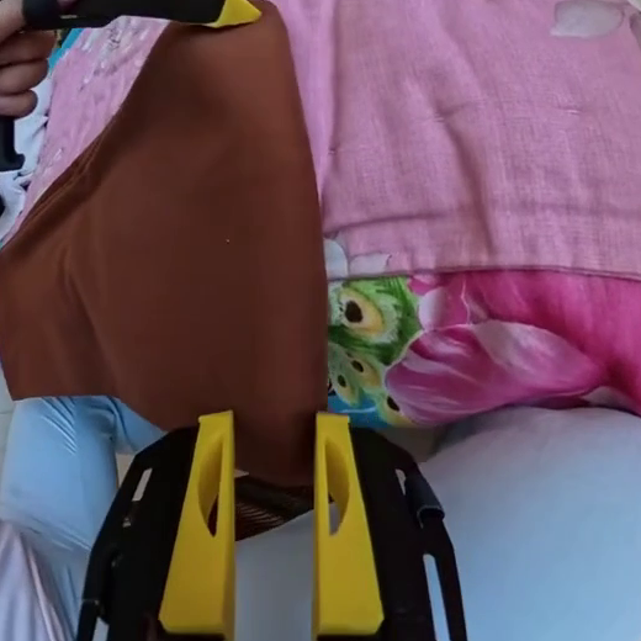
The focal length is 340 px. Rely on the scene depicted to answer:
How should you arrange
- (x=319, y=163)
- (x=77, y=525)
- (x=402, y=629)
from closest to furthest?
1. (x=402, y=629)
2. (x=319, y=163)
3. (x=77, y=525)

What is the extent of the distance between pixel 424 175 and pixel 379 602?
5.11 inches

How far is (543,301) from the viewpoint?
0.105 meters

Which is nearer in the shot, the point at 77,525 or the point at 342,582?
the point at 342,582

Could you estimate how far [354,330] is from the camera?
144 mm

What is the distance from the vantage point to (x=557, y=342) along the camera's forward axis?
107 millimetres

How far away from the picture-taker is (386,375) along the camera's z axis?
0.146m

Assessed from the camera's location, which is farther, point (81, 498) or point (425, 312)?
point (81, 498)

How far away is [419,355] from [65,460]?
1.445 feet

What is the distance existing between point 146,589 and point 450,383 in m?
0.128

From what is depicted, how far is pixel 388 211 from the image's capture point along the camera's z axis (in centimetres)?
12.8

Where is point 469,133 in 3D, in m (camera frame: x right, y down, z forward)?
(0.053, -0.068, 0.111)

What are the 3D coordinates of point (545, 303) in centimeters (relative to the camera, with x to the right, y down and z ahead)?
(7.5, -1.0, 10.5)

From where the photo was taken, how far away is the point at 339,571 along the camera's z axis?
0.187 feet

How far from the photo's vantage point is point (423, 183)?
12.1cm

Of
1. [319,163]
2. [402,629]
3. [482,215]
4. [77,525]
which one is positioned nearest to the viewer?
[402,629]

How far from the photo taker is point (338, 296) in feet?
0.469

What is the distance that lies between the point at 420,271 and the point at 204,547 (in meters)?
0.112

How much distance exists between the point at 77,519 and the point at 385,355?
37.5 centimetres

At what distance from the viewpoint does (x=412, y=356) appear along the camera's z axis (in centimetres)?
13.6

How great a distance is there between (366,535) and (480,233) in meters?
0.101

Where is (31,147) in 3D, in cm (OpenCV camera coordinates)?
(-50.1, -36.5, 46.6)

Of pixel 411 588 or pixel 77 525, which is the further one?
pixel 77 525
